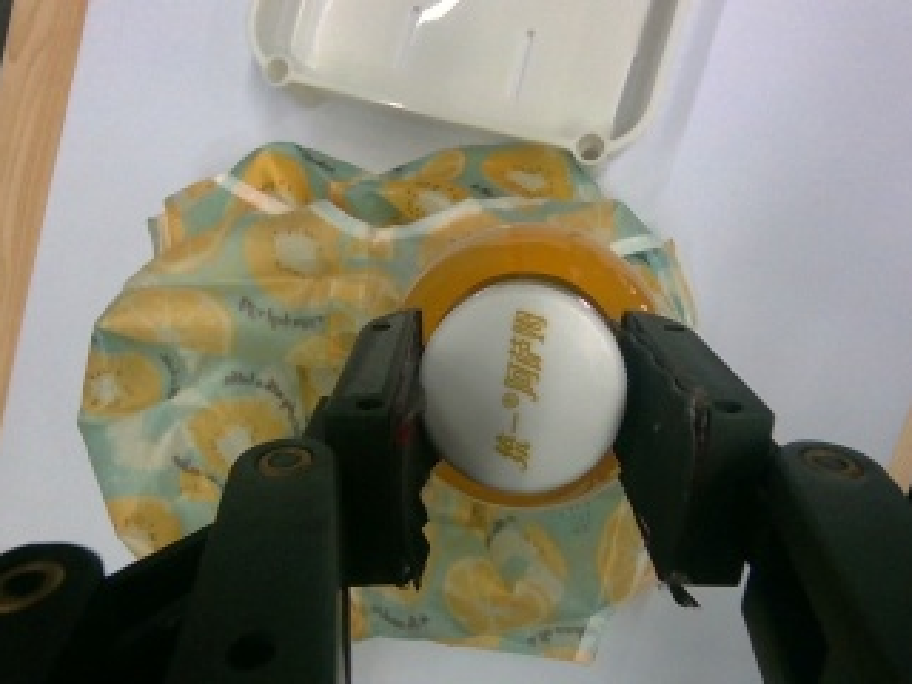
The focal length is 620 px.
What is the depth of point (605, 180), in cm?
31.9
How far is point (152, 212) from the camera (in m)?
0.37
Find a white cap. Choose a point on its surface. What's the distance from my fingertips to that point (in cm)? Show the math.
Where the fingertips would meet: pixel (517, 383), depth: about 11.4 cm
White cap: pixel (525, 380), depth: about 9.5 cm
Forward = object depth - fingertip depth = 9.5 - 11.4 = -1.9 cm
Right of the fingertips: about 0.0 cm
Down from the fingertips: about -0.2 cm
Straight-line distance = sqrt(forward^2 + right^2 + down^2) = sqrt((-1.9)^2 + 0.0^2 + (-0.2)^2) = 1.9 cm
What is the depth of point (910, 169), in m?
0.29
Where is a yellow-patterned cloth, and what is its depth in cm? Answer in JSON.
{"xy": [297, 240], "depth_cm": 26.3}
